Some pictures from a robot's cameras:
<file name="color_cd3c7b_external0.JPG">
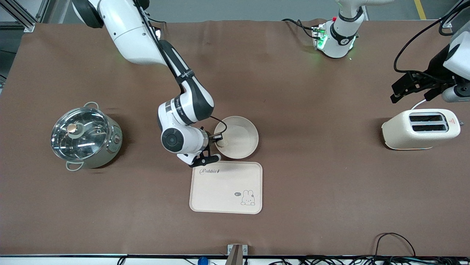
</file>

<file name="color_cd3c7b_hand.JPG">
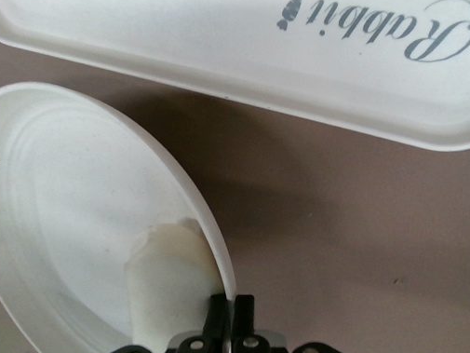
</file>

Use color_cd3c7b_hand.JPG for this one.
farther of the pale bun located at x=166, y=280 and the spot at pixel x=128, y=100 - the spot at pixel x=128, y=100
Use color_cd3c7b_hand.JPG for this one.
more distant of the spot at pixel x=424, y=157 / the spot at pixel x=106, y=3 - the spot at pixel x=106, y=3
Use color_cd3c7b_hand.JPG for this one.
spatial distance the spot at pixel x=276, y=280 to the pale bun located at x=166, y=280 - 10.9cm
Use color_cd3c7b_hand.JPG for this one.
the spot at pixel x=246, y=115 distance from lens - 20.1cm
